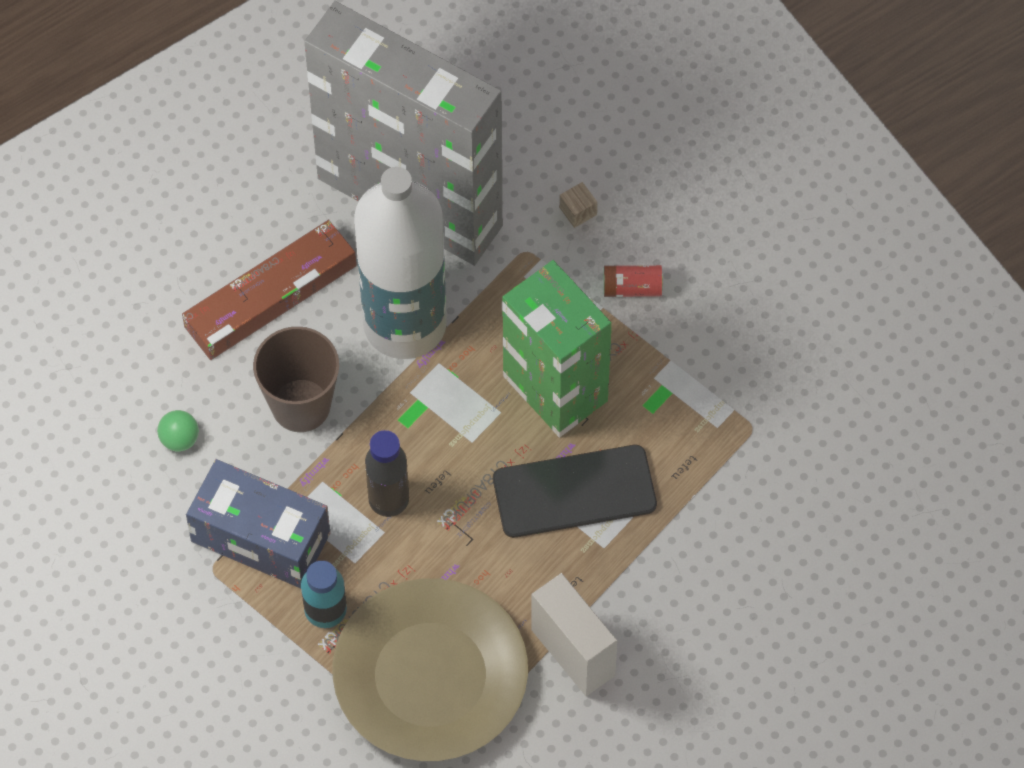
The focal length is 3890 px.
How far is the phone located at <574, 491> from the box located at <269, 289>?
39 cm
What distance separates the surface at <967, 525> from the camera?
399 cm
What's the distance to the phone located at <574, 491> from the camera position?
400 cm
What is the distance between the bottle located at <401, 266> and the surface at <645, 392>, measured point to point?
33 cm
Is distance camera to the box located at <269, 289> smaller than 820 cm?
yes
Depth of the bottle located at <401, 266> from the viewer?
388 cm
